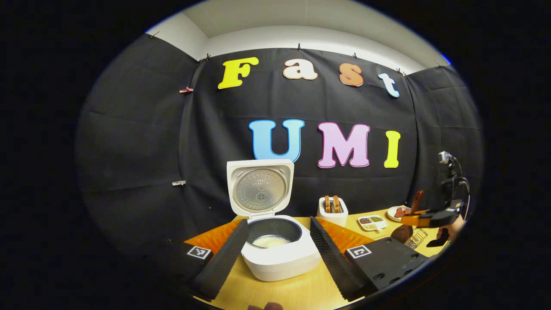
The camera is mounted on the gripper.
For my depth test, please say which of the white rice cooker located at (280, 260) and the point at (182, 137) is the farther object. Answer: The point at (182, 137).
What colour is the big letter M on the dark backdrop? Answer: Pink or light purple.
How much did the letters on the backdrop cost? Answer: Can't tell from the photo.
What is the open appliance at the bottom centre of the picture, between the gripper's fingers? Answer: It is a rice cooker with its lid up.
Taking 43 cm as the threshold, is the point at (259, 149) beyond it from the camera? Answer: Yes.
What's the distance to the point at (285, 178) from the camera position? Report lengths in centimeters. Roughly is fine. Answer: 50 cm.
